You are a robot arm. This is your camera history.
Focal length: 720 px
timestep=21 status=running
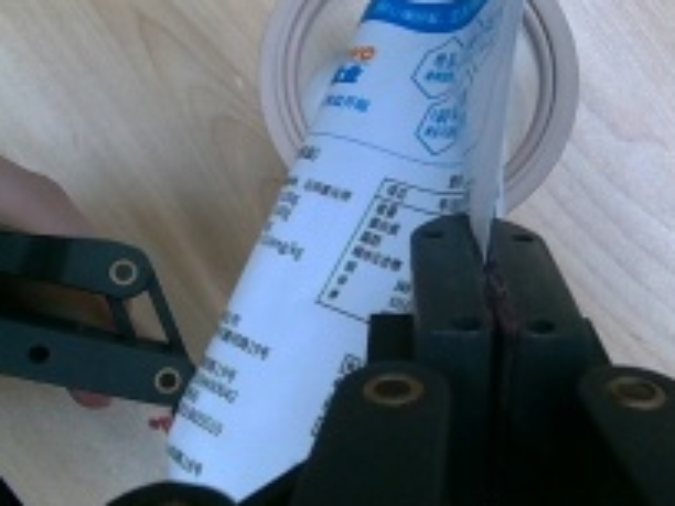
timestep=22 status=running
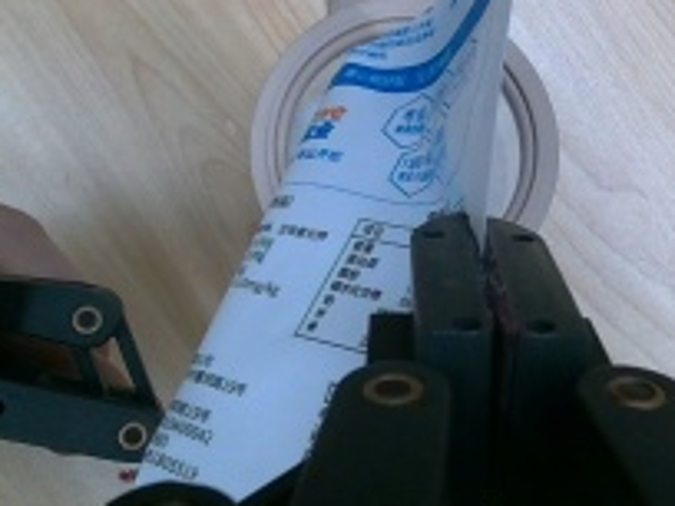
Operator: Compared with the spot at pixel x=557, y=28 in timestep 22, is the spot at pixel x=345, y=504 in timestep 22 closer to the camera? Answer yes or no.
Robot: yes
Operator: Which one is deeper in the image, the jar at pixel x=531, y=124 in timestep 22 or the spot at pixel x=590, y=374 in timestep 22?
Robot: the jar at pixel x=531, y=124 in timestep 22
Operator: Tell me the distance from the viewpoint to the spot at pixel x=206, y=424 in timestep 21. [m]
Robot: approx. 0.152 m
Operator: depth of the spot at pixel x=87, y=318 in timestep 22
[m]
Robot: approx. 0.142 m
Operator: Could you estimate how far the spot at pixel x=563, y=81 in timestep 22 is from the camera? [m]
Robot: approx. 0.273 m
